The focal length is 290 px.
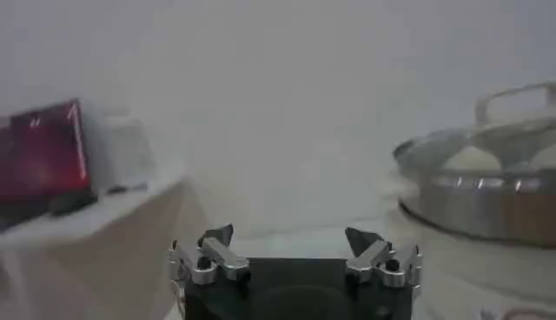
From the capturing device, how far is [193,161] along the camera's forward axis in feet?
2.56

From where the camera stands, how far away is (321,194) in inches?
29.10

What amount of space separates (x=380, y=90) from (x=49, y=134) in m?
0.88

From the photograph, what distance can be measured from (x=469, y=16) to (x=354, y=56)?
231 mm

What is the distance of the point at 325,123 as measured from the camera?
2.275 ft

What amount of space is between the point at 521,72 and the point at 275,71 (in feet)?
1.69

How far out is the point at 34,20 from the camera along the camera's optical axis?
0.77 meters

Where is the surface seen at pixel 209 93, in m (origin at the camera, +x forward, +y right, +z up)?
(0.728, -0.168, 0.170)

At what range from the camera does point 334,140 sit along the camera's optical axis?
70.1cm

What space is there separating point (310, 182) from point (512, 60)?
49.6 cm

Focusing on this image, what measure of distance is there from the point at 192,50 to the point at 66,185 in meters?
0.49

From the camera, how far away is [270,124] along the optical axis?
0.72m

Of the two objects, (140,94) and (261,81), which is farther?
(140,94)

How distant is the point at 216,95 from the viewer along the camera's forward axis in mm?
726

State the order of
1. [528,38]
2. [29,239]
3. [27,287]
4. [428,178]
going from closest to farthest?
[428,178] → [528,38] → [29,239] → [27,287]

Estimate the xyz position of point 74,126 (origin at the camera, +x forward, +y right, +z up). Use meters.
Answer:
(0.761, -0.540, 0.090)

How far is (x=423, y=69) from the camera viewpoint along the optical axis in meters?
0.62

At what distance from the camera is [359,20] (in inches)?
24.57

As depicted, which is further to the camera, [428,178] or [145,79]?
[145,79]

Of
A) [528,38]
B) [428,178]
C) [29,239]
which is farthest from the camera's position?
[29,239]

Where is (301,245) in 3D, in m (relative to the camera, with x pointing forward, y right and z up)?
(0.644, 0.058, -0.192)

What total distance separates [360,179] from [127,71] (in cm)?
66.9

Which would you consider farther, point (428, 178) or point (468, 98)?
point (468, 98)
